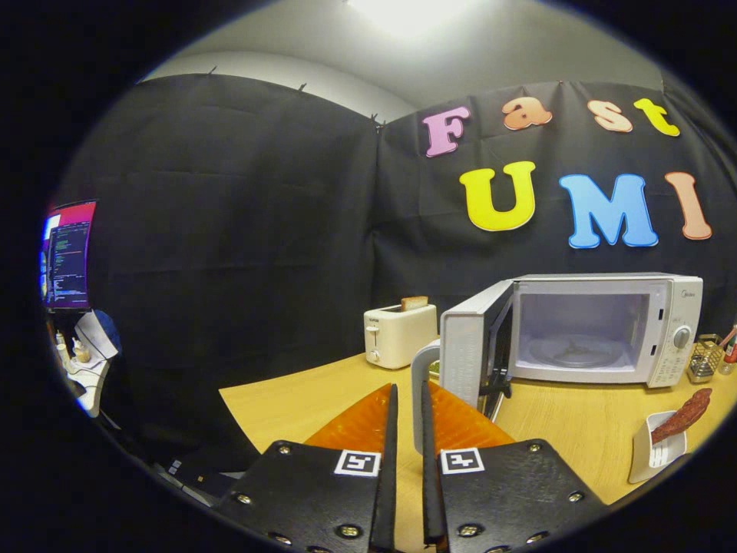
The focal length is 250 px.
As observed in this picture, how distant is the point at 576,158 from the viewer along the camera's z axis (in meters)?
0.59

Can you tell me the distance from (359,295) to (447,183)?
698mm

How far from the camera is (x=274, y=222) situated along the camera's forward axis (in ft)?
3.04

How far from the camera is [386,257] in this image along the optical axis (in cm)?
115.6

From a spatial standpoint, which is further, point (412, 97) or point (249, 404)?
point (412, 97)

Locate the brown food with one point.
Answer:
[683, 415]

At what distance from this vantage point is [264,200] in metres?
0.90

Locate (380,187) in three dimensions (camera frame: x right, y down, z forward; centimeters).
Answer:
(4.7, -52.3, 122.4)

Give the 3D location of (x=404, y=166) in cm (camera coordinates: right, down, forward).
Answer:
(16.0, -63.3, 113.9)

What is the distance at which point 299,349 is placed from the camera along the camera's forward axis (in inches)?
38.23

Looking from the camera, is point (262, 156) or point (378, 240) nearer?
point (262, 156)

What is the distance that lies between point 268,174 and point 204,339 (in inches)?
29.51

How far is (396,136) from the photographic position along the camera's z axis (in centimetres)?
120.4

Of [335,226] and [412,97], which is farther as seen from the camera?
[412,97]

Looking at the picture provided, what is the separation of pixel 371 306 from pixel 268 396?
0.81 metres

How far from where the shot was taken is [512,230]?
2.602 ft

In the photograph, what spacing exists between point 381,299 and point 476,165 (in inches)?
31.90

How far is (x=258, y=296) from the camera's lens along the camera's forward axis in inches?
34.86
